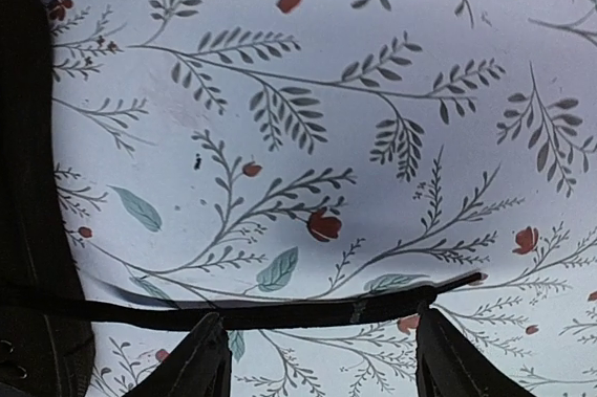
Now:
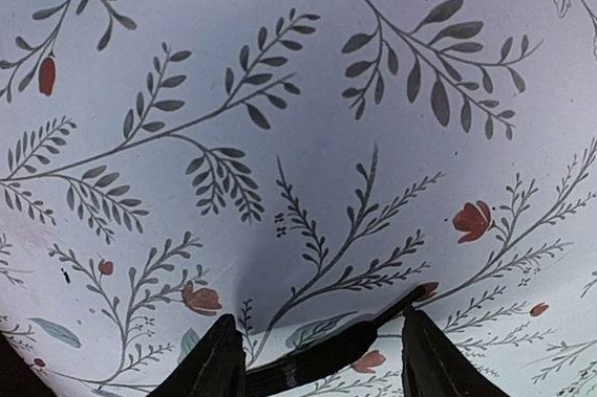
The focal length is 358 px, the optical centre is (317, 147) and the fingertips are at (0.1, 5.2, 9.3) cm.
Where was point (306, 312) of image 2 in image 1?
[395, 263]
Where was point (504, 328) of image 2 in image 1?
[506, 333]
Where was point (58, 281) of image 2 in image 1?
[183, 163]
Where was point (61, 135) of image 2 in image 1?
[279, 48]
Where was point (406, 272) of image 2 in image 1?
[474, 259]
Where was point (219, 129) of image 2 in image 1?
[415, 108]
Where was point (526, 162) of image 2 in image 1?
[569, 217]
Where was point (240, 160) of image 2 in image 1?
[419, 135]
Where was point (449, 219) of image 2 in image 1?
[515, 232]
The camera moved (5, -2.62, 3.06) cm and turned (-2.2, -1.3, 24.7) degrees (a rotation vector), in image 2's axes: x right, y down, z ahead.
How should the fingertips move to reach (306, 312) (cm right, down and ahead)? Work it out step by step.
Match in image 1: (395, 263)
Lens distortion: large, but it mostly cancels out here
Corrected for the turn = (395, 263) rotated by (2.2, 1.3, -24.7) degrees = (441, 205)
Parallax in x = 441 - 306 = 135 px
Pixels from centre = 441 - 317 = 124 px
Depth = (focal length * move right - pixels from centre * move ahead) / parallax = (358 * 5 - 124 * 3.06) / 135 = (1790 - 379.44) / 135 = 1410.56 / 135 = 10.4 cm
Right of the camera ~ -0.4 cm
Down from the camera ~ 5.2 cm
From the fingertips = (right, down, depth) - fingertips = (-0.4, 5.2, 10.4) - (0.1, 5.2, 9.3) = (-0.5, 0.0, 1.1) cm
Between the fingers? maybe
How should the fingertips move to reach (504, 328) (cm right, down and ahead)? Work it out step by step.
Match in image 1: (506, 333)
Lens distortion: too large to triangulate
Depth ~ 9.9 cm
Right of the camera ~ 6.3 cm
Down from the camera ~ 6.1 cm
From the fingertips = (right, down, depth) - fingertips = (6.3, 6.1, 9.9) - (0.1, 5.2, 9.3) = (6.2, 0.9, 0.6) cm
Between the fingers? no
